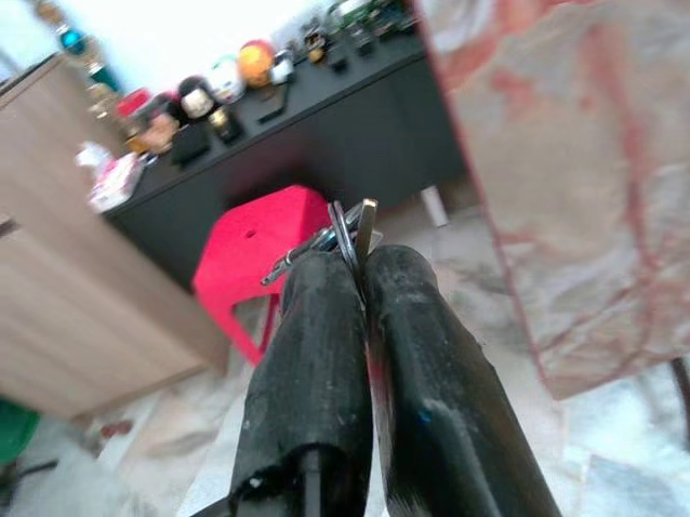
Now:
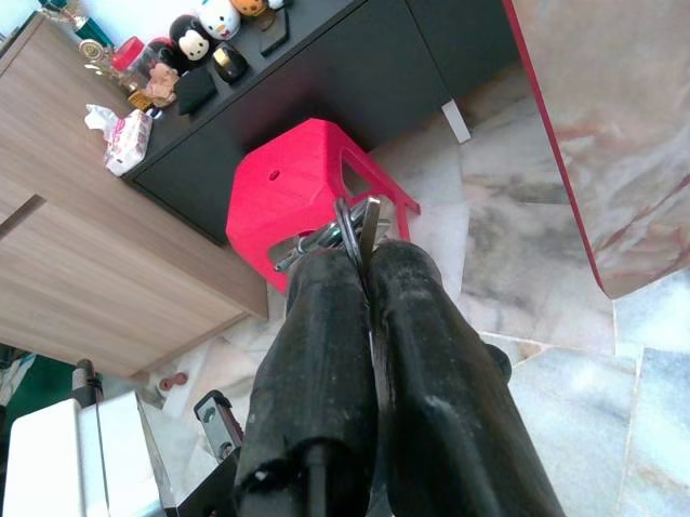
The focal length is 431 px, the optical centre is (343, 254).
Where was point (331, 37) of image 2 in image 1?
[323, 115]
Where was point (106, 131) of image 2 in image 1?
[97, 168]
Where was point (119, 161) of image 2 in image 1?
[104, 198]
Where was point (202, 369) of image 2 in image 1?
[149, 420]
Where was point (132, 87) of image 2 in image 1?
[132, 132]
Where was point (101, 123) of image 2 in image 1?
[93, 161]
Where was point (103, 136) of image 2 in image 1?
[93, 173]
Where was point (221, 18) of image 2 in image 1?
[227, 84]
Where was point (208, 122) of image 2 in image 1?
[196, 175]
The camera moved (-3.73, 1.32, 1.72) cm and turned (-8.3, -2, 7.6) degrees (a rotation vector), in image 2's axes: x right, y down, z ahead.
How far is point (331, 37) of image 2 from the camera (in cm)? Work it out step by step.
In image 1: (323, 115)
Lens distortion: small
Corrected for the turn = (323, 115) rotated by (8.3, 2, -7.6) degrees = (314, 46)
Shift in x = 314 − 331 = -17 px
Pixels from centre = 314 − 343 = -29 px
Depth = (focal length × move right − pixels from centre × move ahead) / shift = (431 × (-3.73) − (-29) × 1.72) / (-17) = (-1607.63 − (-49.88)) / (-17) = -1557.75 / (-17) = 91.6 cm
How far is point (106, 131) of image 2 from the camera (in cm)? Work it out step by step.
In image 1: (97, 168)
Lens distortion: small
Corrected for the turn = (97, 168) rotated by (8.3, 2, -7.6) degrees = (95, 137)
Shift in x = 95 − 106 = -11 px
Pixels from centre = 95 − 343 = -248 px
Depth = (focal length × move right − pixels from centre × move ahead) / shift = (431 × (-3.73) − (-248) × 1.72) / (-11) = (-1607.63 − (-426.56)) / (-11) = -1181.07 / (-11) = 107.4 cm
